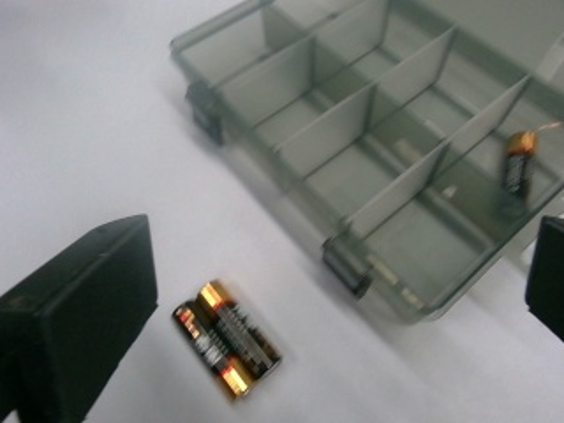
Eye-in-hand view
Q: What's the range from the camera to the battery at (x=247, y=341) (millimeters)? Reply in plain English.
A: The battery at (x=247, y=341) sits 169 mm from the camera.
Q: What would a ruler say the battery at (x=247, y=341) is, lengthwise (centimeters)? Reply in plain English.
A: The estimated length of the battery at (x=247, y=341) is 5 cm.
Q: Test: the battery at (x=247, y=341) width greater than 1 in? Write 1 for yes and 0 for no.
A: 0
